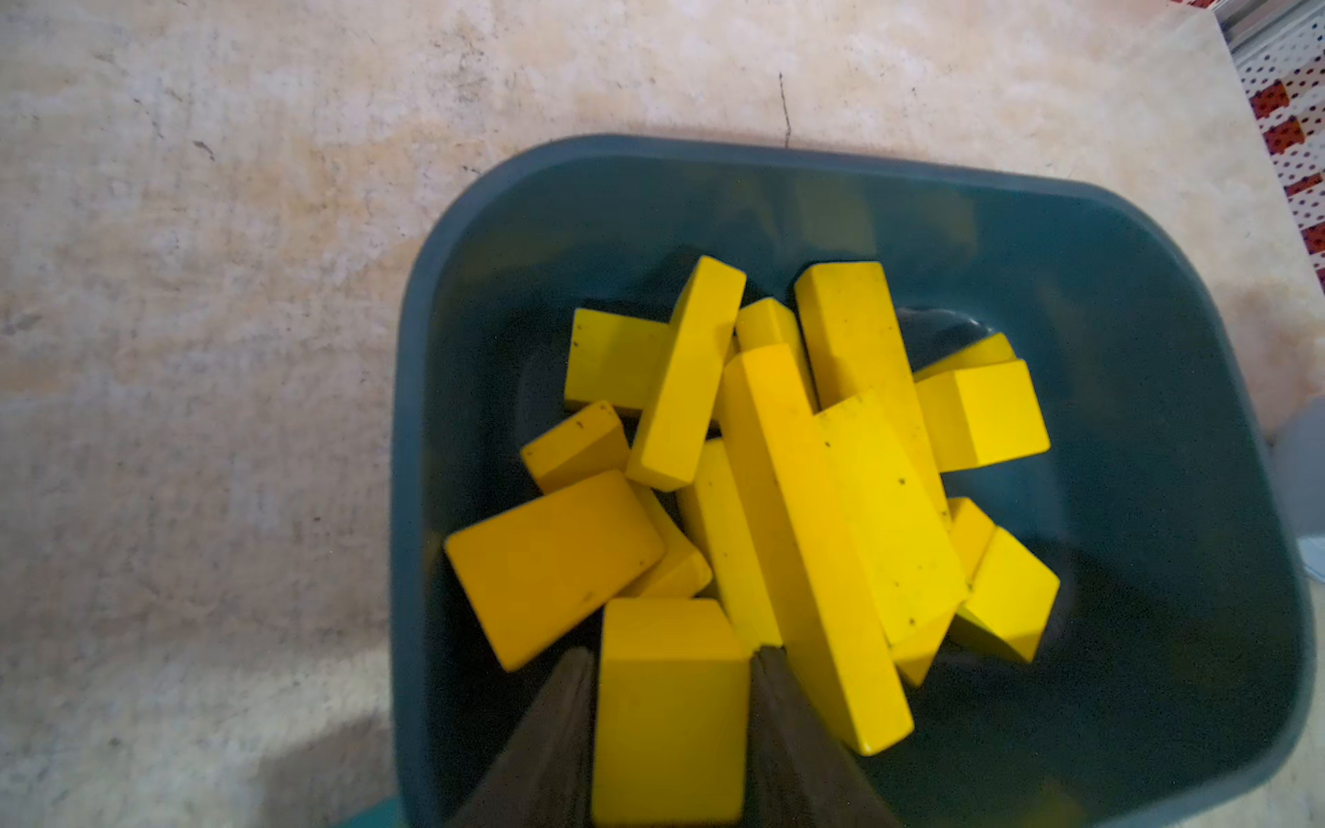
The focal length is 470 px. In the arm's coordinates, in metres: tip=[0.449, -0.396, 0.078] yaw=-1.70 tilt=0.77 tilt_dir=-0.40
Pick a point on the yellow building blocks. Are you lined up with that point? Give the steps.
Yellow building blocks: pixel (825, 503)
Spot straight below the gripper: (670, 672)
Error right in the image ≈ 0.038 m
Error up in the image ≈ 0.032 m
Image right, in the arm's axes = (cos(yaw), sin(yaw)) = (cos(-1.70), sin(-1.70)) = (-0.129, -0.992)
Image up, in the arm's axes = (-sin(yaw), cos(yaw)) = (0.992, -0.129)
Move = error right × image right + error up × image up = 0.038 × (-0.129, -0.992) + 0.032 × (0.992, -0.129) = (0.027, -0.042) m
Goal = tip + move = (0.449, -0.396) + (0.027, -0.042) = (0.476, -0.438) m
Distance to move = √(0.027² + (-0.042)²) = 0.050 m
Lined up (within 0.02 m)? 0.050 ≥ 0.02, so no
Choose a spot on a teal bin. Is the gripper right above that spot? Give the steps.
Teal bin: pixel (1183, 430)
Spot straight below the gripper: (670, 672)
Error right in the image ≈ 0.186 m
Error up in the image ≈ 0.059 m
Image right, in the arm's axes = (cos(yaw), sin(yaw)) = (cos(-1.70), sin(-1.70)) = (-0.129, -0.992)
Image up, in the arm's axes = (-sin(yaw), cos(yaw)) = (0.992, -0.129)
Move = error right × image right + error up × image up = 0.186 × (-0.129, -0.992) + 0.059 × (0.992, -0.129) = (0.035, -0.192) m
Goal = tip + move = (0.449, -0.396) + (0.035, -0.192) = (0.484, -0.588) m
Distance to move = √(0.035² + (-0.192)²) = 0.195 m
Lined up (within 0.02 m)? 0.195 ≥ 0.02, so no
